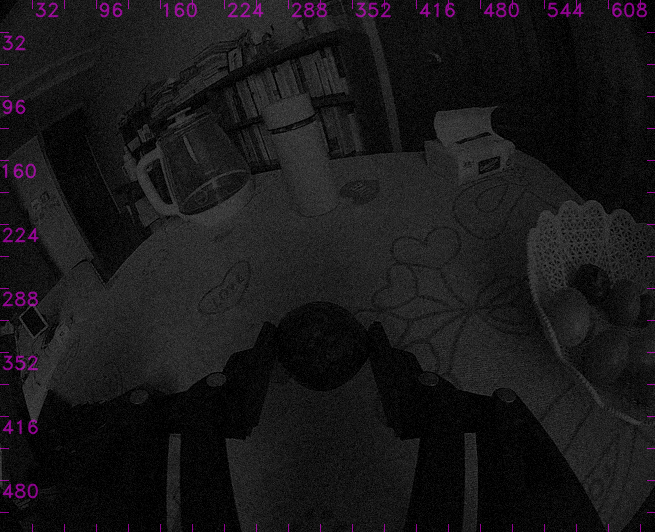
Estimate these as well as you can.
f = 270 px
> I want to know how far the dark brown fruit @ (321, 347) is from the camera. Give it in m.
0.102m.
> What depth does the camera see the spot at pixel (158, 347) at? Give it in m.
0.237m.
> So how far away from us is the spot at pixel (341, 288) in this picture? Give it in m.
0.247m.
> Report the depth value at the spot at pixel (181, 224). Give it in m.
0.457m.
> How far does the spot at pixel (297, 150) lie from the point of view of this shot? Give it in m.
0.302m.
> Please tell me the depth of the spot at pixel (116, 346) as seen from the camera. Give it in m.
0.248m.
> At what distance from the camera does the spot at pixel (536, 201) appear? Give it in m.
0.262m.
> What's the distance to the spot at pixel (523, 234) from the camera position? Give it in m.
0.231m.
